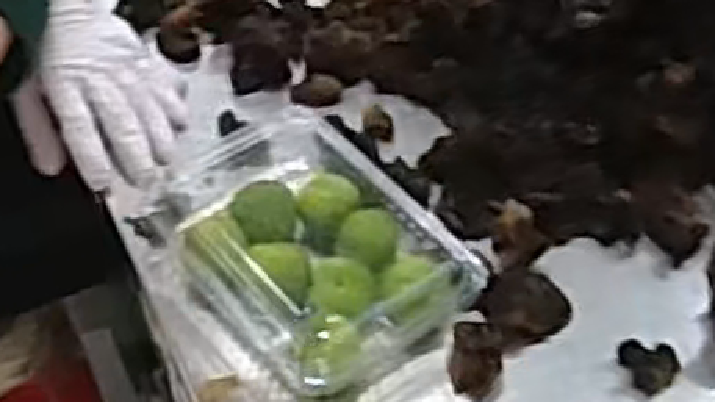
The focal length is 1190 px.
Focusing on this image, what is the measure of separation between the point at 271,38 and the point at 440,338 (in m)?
0.253

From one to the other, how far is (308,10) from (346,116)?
94mm

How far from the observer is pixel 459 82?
79.5 cm

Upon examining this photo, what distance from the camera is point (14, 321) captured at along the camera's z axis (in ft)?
3.276

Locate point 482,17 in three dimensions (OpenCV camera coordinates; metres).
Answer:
(0.083, -0.122, 0.800)

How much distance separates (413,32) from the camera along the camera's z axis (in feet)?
2.662

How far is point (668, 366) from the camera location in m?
0.667

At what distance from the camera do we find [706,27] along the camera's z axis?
0.754m

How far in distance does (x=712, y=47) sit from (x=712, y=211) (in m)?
0.103

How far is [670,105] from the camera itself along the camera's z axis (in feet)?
2.490

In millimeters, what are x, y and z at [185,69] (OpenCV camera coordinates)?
(-121, -92, 830)

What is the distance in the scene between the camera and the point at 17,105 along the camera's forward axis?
2.573ft

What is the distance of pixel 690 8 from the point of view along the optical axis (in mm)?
754

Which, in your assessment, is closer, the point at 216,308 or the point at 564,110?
the point at 216,308

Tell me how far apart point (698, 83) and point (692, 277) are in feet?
0.407

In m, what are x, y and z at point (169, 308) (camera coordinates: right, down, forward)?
(-0.109, 0.063, 0.689)

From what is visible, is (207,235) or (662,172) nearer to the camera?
(207,235)

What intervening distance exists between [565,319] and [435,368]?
8.5cm

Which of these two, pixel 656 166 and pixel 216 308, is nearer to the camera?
pixel 216 308

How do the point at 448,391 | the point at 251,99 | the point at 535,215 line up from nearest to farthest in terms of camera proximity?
the point at 448,391 < the point at 535,215 < the point at 251,99

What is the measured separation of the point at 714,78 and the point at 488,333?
228 millimetres

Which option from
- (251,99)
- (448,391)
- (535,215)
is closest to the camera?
(448,391)

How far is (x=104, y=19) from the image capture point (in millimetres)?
808
